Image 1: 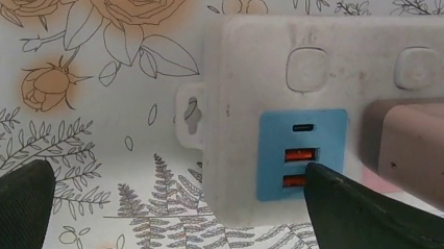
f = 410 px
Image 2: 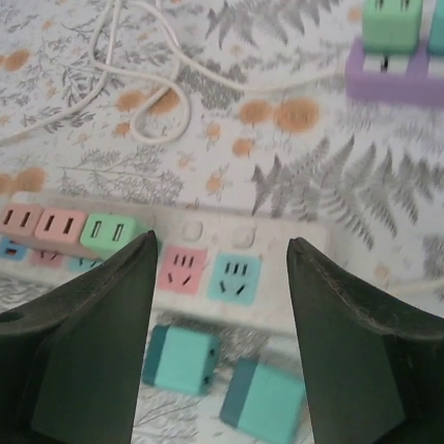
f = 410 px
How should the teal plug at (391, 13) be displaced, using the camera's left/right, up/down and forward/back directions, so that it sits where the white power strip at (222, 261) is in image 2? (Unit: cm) left by 12.3, down by 18.1 and back by 0.1
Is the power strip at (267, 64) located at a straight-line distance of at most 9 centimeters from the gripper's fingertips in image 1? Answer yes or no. yes
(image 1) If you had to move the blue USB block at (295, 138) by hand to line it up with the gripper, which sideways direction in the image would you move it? left
